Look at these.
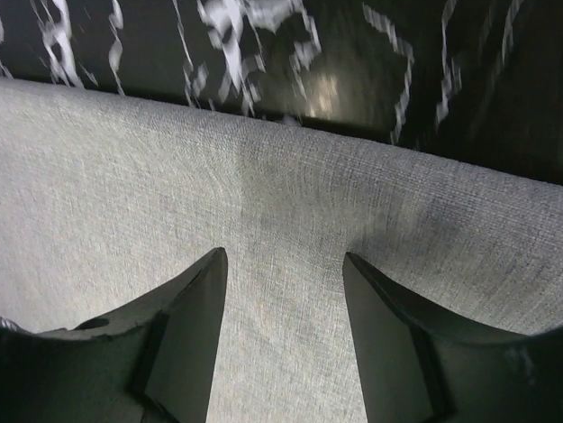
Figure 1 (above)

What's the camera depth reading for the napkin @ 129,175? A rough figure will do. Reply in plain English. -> 19 centimetres or so.
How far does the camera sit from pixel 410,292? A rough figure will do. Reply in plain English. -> 10 centimetres, roughly.
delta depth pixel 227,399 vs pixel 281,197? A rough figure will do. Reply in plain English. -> Looks like 8 centimetres.
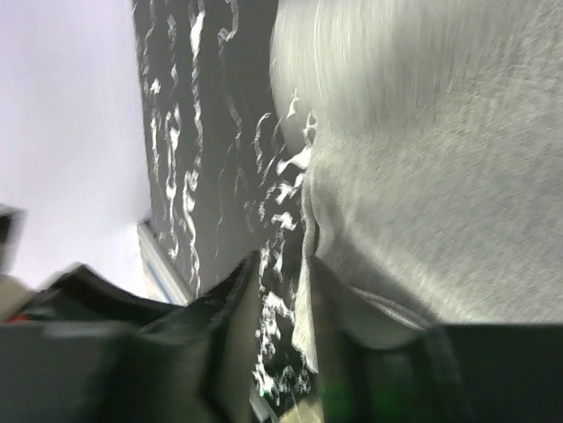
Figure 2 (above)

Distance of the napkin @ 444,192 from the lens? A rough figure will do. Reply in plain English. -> That's 13 centimetres.
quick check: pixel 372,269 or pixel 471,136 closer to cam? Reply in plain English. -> Pixel 471,136 is closest.
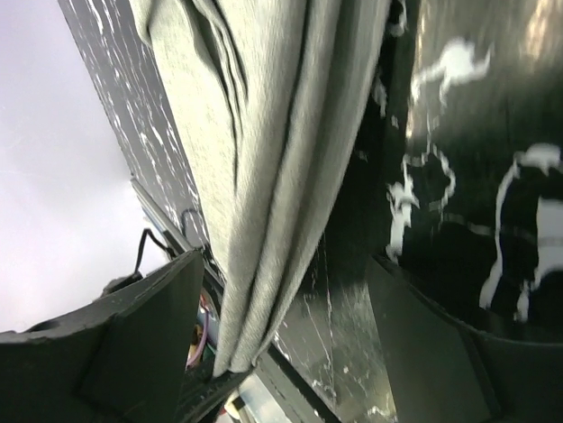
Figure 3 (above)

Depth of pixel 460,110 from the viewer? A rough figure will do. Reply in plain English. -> I'd estimate 9 centimetres.
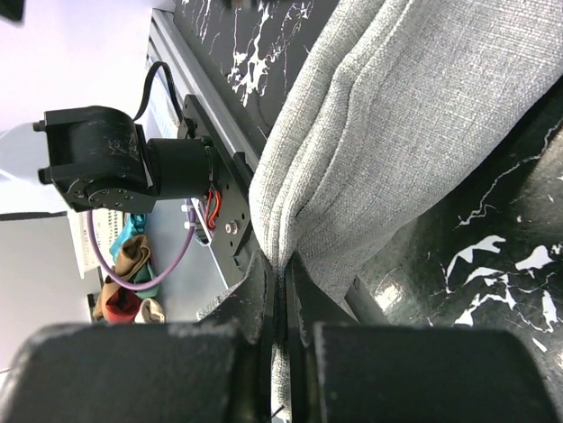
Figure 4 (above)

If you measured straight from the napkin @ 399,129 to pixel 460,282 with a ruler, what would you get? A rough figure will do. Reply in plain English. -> About 9 centimetres.
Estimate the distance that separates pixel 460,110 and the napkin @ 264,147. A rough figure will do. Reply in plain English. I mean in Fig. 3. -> approx 5 centimetres
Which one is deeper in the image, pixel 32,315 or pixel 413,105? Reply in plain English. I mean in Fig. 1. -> Pixel 32,315 lies farther out.
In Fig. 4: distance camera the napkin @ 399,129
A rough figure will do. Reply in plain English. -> I'd estimate 13 centimetres.
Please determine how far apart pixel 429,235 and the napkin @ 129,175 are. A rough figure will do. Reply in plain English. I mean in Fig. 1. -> Looks like 15 centimetres.
